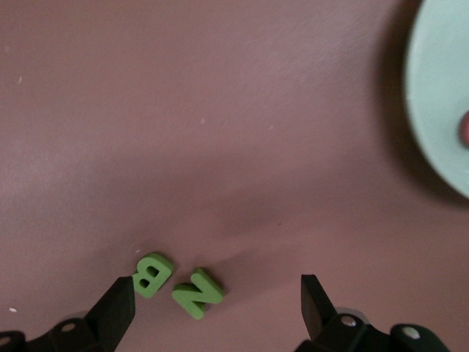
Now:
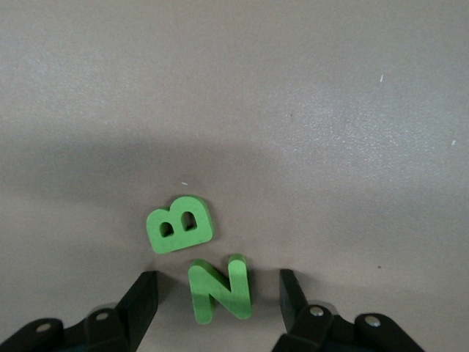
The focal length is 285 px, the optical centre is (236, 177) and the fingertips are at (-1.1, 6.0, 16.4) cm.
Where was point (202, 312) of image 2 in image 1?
[195, 312]
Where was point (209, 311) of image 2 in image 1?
[198, 309]
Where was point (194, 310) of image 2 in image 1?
[190, 314]
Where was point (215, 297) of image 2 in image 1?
[196, 300]
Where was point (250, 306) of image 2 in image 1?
[220, 291]
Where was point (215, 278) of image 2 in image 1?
[189, 290]
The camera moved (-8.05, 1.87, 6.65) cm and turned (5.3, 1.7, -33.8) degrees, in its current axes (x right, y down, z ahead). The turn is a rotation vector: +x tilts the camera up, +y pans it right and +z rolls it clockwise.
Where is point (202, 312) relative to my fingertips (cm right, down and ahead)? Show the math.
Match in image 1: (195, 312)
Lens distortion: small
Without the rotation = (195, 312) rotated by (-5.3, -1.7, 33.8) degrees = (105, 294)
Disparity in x = 105 - 202 = -97 px
Pixels from centre = 105 - 236 = -131 px
Depth = (focal length * move right - pixels from centre * move ahead) / disparity = (285 * (-8.05) - (-131) * 6.65) / (-97) = (-2294.25 - (-871.15)) / (-97) = -1423.1 / (-97) = 14.7 cm
Right of the camera = (x - centre x) * depth / focal length = (202 - 236) * 14.7 / 285 = -1.8 cm
Down from the camera = (y - centre y) * depth / focal length = (312 - 177) * 14.7 / 285 = 7.0 cm
Offset = (right, down, depth) - fingertips = (-1.8, 7.0, 14.7) - (-1.1, 6.0, 16.4) = (-0.7, 1.0, -1.7) cm
Between the fingers? yes
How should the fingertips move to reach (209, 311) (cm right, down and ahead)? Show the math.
Match in image 1: (198, 309)
Lens distortion: small
Without the rotation = (198, 309) rotated by (-5.3, -1.7, 33.8) degrees = (110, 293)
Disparity in x = 110 - 209 = -99 px
Pixels from centre = 110 - 236 = -126 px
Depth = (focal length * move right - pixels from centre * move ahead) / disparity = (285 * (-8.05) - (-126) * 6.65) / (-99) = (-2294.25 - (-837.9)) / (-99) = -1456.35 / (-99) = 14.7 cm
Right of the camera = (x - centre x) * depth / focal length = (209 - 236) * 14.7 / 285 = -1.4 cm
Down from the camera = (y - centre y) * depth / focal length = (311 - 177) * 14.7 / 285 = 6.9 cm
Offset = (right, down, depth) - fingertips = (-1.4, 6.9, 14.7) - (-1.1, 6.0, 16.4) = (-0.3, 0.9, -1.7) cm
Between the fingers? yes
